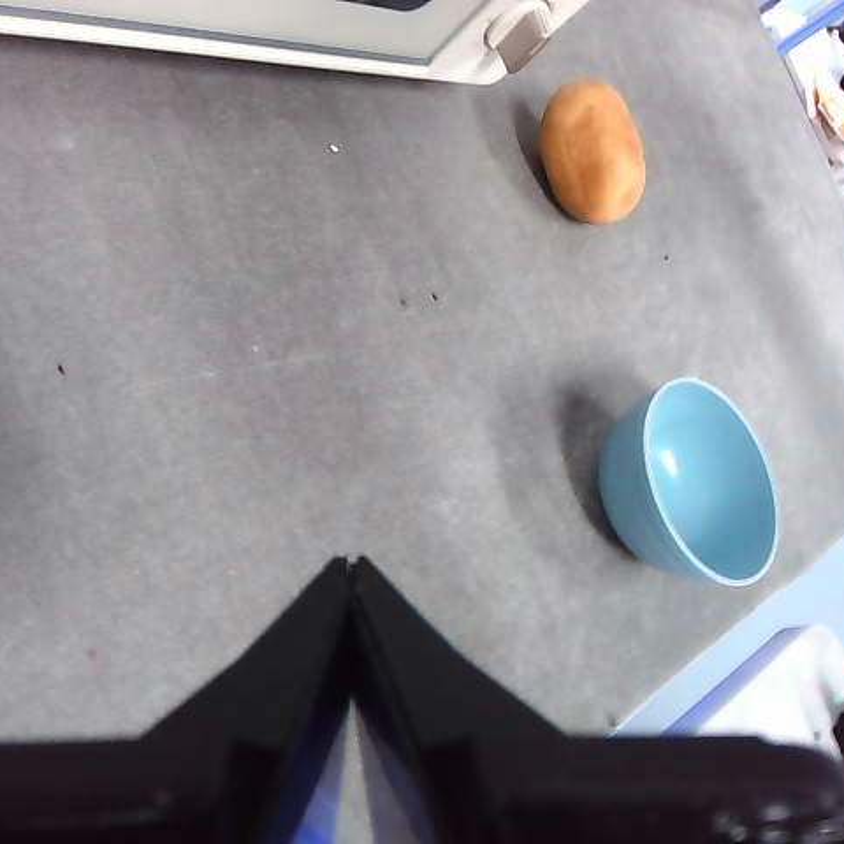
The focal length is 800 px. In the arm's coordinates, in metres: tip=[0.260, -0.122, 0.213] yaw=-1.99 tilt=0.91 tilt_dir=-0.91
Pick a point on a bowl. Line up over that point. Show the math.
Bowl: at (690, 500)
Going straight down, the gripper lands at: (52, 705)
Gap right in the picture ~ 0.371 m
Gap up in the picture ~ 0.136 m
Picture right, in the arm's axes = (cos(yaw), sin(yaw)) = (cos(-1.99), sin(-1.99)) = (-0.407, -0.913)
Picture up, in the arm's axes = (-sin(yaw), cos(yaw)) = (0.913, -0.407)
Move = gap right * picture right + gap up * picture up = 0.371 * (-0.407, -0.913) + 0.136 * (0.913, -0.407) = (-0.027, -0.394) m
New position = tip + move = (0.260, -0.122) + (-0.027, -0.394) = (0.233, -0.516) m
Distance to move = sqrt((-0.027)**2 + (-0.394)**2) = 0.395 m
Already lined up (within 0.02 m)? 0.395 >= 0.02, so no
